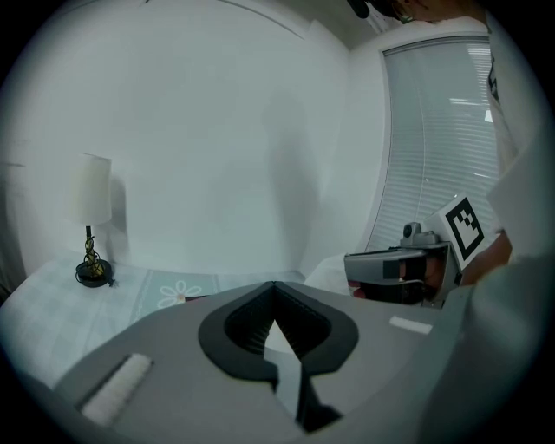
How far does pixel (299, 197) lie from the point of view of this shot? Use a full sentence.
The z-distance from the camera to pixel (299, 197) is 0.647 meters.
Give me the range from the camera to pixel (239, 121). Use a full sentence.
The picture puts pixel (239, 121) at a depth of 0.416 meters.
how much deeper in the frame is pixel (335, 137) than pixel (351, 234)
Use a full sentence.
From the camera, pixel (335, 137) is more distant than pixel (351, 234) by 0.117 meters.
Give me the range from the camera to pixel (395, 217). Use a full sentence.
From where the picture was taken, pixel (395, 217) is about 0.408 meters away.
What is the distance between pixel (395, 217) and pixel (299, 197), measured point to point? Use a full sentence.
distance from pixel (395, 217) to pixel (299, 197) is roughly 0.437 meters
